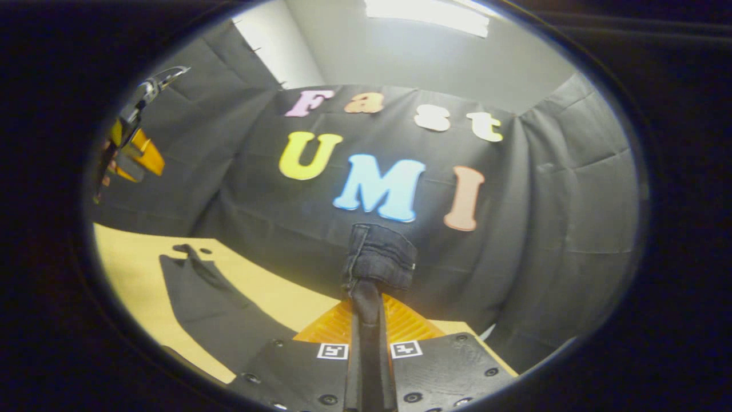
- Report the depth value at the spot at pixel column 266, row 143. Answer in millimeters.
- 1037 millimeters.
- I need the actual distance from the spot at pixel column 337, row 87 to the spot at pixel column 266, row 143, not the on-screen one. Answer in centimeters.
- 70.9 centimeters.
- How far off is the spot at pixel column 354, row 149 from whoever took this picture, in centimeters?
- 90.5 centimeters.
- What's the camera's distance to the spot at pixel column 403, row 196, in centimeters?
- 79.2 centimeters.
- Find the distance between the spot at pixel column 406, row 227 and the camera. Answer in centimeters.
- 76.2 centimeters.
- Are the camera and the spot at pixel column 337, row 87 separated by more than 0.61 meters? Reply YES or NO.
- YES.
